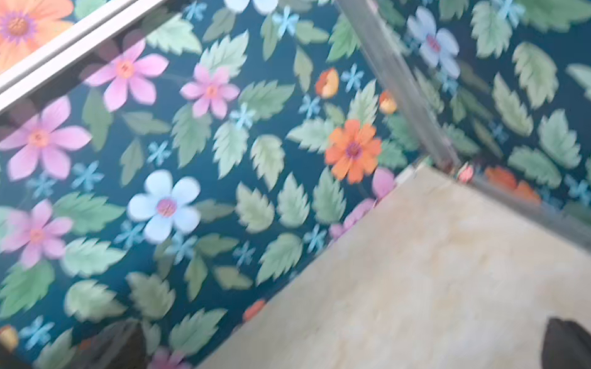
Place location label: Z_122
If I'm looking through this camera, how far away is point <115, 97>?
About 517 mm
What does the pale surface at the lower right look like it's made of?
Stone or stone-look tile
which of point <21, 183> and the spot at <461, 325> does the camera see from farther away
Point <21, 183>
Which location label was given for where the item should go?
Z_122
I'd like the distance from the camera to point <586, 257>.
About 355 mm
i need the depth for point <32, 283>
About 567 mm
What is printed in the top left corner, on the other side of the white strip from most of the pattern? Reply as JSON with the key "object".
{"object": "orange flower"}
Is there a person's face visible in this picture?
No, there is no face visible in this picture.
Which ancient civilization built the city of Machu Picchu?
Machu Picchu was built by the Inca civilization.
